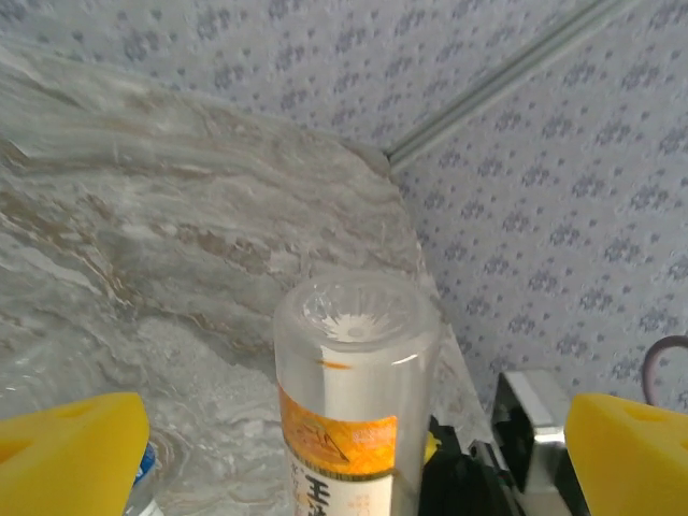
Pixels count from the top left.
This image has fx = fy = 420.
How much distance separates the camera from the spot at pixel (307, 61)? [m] approx. 0.592 metres
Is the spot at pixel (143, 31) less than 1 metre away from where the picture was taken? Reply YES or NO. YES
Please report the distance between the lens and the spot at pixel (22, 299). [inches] approx. 13.0 inches
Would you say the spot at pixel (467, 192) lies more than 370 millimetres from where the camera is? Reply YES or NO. YES
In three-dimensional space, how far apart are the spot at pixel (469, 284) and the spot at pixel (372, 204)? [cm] approx. 25.0 centimetres
